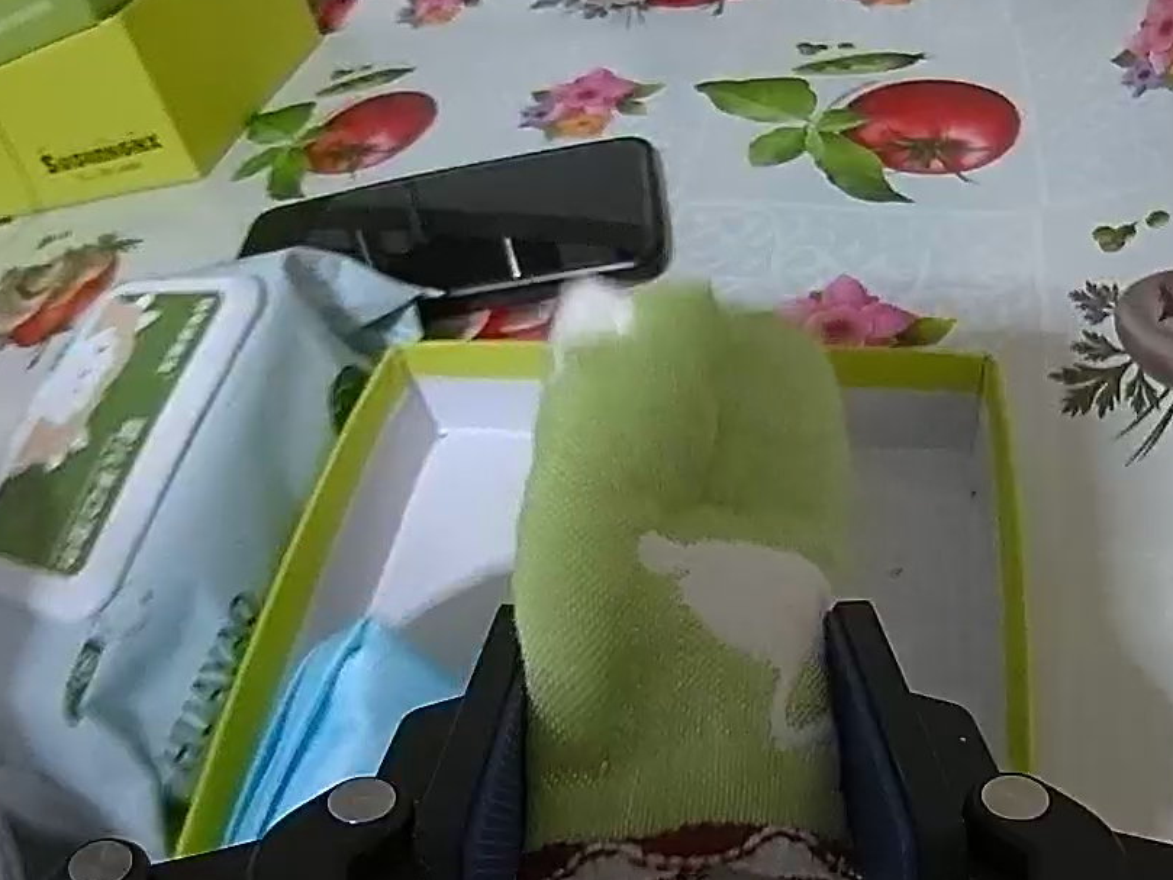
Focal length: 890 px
With x increasing rightward in the image, would sorting the list [the phone at <482, 234>, the fuzzy green sock at <683, 515>] by descending x leave it unchanged?
no
Leave the rightmost of the two items and take the other. Which one gets taken, the phone at <482, 234> or the fuzzy green sock at <683, 515>?
the phone
Someone directly behind the camera, looking where it looks, wants to face the yellow-green box at <137, 103>. Should they turn right or left?
left
Someone says the fuzzy green sock at <683, 515> is farther from the camera than the phone at <482, 234>. Are they right?
no
Tearing strips off a print of this image starting at its top, which of the fuzzy green sock at <683, 515> or the phone at <482, 234> is torn away first?
the phone
